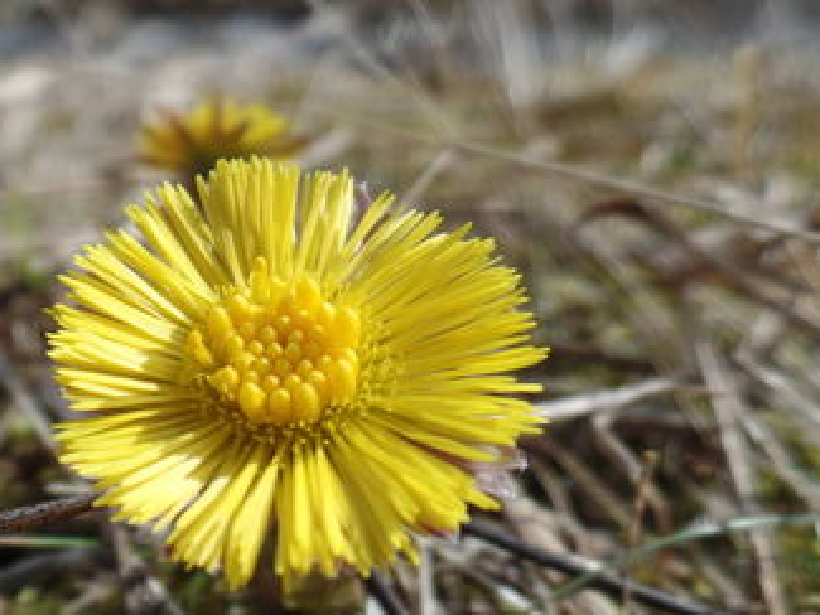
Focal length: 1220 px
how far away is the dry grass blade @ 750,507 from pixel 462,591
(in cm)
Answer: 2.0 cm
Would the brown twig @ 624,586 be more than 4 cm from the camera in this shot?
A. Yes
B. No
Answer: A
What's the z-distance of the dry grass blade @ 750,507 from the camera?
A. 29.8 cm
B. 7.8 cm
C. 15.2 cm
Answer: B
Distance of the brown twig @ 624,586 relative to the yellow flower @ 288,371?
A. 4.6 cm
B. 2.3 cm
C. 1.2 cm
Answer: B
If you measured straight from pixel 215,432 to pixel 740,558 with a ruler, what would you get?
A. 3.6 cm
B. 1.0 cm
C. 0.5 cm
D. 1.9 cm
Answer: A
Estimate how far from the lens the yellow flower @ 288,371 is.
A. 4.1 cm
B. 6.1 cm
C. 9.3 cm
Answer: B
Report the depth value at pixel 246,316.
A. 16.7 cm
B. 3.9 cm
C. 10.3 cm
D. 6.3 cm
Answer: D
